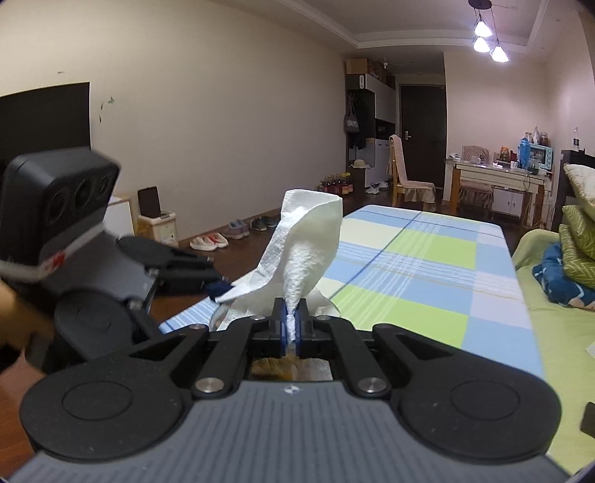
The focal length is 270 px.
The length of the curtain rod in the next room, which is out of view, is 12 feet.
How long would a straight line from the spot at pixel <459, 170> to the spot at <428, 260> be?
237 centimetres.
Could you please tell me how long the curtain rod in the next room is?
12 feet.
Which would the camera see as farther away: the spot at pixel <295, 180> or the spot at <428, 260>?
The spot at pixel <295, 180>.
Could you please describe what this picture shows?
A black gripper holds a crumpled white tissue or cloth in front of a table with a blue, green and white checked cover, in a living room with a green sofa, shoes along the wall and hanging lamps.
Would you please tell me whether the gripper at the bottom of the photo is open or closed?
The gripper appears to be closed, with its jaws pinching a piece of white material.
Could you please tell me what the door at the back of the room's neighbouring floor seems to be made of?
The floor seems to be made of dark reddish-brown wood or a wood-look material.
